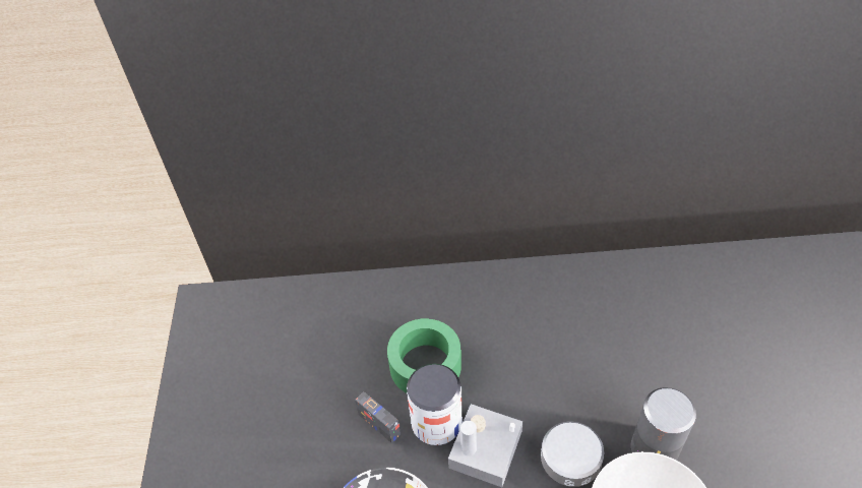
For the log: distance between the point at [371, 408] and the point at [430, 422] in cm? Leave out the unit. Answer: 9.7
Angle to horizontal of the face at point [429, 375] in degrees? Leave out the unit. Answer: 0
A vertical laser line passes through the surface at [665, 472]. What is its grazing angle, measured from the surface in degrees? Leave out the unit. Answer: 16
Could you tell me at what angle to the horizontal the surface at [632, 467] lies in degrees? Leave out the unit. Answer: 74
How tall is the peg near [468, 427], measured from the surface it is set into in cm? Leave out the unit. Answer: 6.4
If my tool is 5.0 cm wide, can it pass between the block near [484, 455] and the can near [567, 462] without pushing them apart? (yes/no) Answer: no
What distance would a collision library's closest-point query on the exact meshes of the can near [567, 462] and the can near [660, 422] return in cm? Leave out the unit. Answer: 4.4
